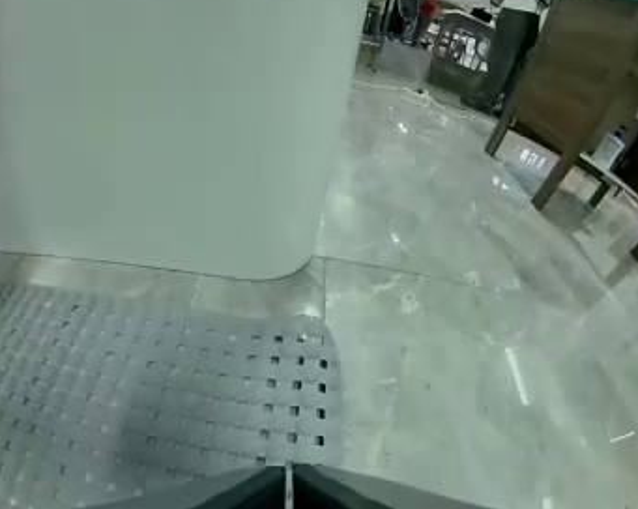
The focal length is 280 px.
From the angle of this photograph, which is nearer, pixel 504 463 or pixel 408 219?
pixel 504 463

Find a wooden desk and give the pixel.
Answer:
[633,79]

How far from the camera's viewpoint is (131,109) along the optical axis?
0.231 m

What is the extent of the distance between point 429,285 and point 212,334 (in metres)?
0.335

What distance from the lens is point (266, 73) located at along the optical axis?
8.97 inches

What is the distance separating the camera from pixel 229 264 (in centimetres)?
36.1

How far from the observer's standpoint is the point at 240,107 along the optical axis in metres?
0.245

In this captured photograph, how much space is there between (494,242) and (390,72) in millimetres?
2647

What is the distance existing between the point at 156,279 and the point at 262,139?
236 millimetres

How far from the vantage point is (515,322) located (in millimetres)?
421

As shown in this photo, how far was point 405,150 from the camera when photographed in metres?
0.888

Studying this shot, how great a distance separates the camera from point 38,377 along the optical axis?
0.696ft

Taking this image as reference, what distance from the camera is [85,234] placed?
1.064 ft

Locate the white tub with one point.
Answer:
(111, 42)

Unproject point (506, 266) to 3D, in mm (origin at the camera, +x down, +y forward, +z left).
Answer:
(10, 538, -385)

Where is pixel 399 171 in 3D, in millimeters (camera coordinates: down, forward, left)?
(-222, 750, -211)

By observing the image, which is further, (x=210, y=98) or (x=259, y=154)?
(x=259, y=154)

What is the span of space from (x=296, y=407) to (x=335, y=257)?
0.245 metres

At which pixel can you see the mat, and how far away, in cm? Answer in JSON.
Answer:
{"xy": [73, 397], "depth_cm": 20.9}

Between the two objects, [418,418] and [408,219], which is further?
[408,219]
